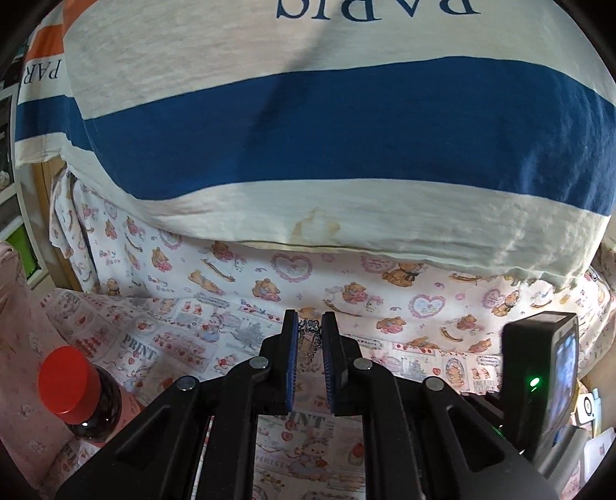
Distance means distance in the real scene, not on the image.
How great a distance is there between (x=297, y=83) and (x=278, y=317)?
21.7cm

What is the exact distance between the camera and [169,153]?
105mm

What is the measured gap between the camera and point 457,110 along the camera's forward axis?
0.07 metres

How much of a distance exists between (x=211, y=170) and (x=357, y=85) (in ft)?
0.30

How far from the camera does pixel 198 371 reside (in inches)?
7.13

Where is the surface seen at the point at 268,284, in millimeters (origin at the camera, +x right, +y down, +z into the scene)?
(-37, 26, 223)

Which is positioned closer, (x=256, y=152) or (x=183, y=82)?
(x=183, y=82)

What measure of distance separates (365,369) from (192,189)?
0.13 m

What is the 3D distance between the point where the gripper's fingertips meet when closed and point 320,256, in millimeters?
73

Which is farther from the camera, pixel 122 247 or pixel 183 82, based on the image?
pixel 122 247

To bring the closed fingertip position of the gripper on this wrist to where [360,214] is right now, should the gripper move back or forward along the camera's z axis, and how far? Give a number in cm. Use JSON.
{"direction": "back", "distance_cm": 2.0}

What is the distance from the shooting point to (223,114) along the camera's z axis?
97 mm

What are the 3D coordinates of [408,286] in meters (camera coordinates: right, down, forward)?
(0.088, 0.026, 0.191)

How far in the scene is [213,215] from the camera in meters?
0.14

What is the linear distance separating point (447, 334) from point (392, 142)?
21.8 cm

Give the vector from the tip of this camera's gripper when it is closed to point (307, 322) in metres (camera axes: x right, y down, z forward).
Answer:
(0.001, 0.034, 0.109)

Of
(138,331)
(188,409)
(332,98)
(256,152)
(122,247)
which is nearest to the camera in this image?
(188,409)

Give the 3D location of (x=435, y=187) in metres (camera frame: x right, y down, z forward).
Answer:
(0.054, -0.029, 0.086)

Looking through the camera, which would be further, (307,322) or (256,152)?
(307,322)

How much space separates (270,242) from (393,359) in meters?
0.17

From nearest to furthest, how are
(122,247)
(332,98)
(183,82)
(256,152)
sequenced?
(183,82)
(332,98)
(256,152)
(122,247)

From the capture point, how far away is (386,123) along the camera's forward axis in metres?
0.09

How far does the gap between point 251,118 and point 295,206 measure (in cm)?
5.5

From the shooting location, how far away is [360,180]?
106mm

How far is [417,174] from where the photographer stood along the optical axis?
0.291 feet

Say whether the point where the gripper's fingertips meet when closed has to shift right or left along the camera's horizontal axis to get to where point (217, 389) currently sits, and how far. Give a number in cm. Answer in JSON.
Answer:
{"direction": "left", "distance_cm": 2.9}

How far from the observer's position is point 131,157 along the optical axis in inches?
4.06
